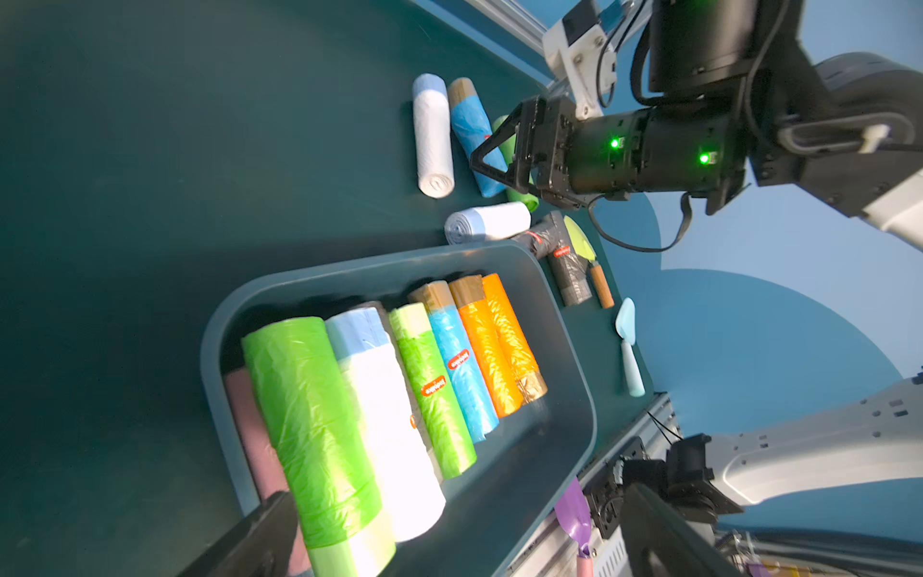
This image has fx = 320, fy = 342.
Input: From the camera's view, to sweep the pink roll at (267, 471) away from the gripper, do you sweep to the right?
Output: no
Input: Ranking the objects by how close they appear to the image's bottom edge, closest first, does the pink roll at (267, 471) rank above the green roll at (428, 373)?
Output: yes
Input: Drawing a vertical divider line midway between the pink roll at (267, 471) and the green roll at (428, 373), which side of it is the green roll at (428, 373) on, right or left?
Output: right
